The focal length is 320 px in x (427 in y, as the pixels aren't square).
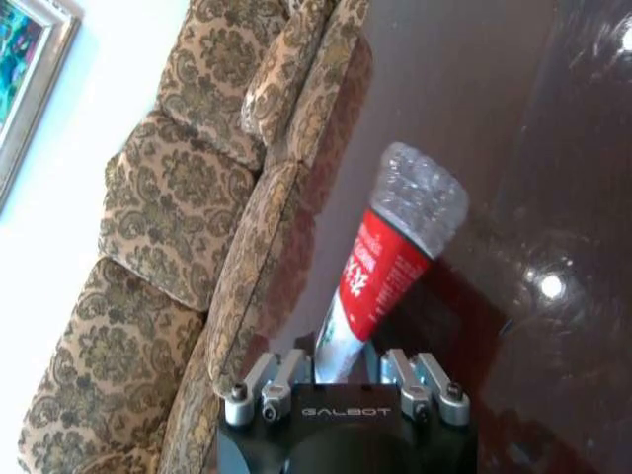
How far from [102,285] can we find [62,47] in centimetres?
84.8

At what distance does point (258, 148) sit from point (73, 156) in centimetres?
90.4

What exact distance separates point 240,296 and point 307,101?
0.49 m

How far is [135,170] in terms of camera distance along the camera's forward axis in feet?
4.48

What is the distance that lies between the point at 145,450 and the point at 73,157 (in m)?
1.08

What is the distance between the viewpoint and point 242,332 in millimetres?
891

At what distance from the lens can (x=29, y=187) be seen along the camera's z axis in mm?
1467

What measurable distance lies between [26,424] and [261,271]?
1.23 metres

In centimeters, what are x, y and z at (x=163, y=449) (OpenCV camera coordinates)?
(-57.4, 56.6, 117.4)

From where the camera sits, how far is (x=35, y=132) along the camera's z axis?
4.808 feet

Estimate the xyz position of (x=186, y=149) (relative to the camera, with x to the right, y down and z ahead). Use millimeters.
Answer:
(-582, -312, 1399)

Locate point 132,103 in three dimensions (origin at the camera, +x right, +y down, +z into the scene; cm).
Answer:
(-92.1, -52.5, 157.4)

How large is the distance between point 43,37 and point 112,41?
0.26 m

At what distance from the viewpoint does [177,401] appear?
49.76 inches

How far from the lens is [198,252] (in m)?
1.40

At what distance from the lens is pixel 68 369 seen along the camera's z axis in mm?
1325

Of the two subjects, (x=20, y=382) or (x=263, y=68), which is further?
(x=20, y=382)

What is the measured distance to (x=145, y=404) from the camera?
53.71 inches

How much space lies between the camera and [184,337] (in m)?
1.40

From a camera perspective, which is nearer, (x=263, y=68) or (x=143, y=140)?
(x=263, y=68)
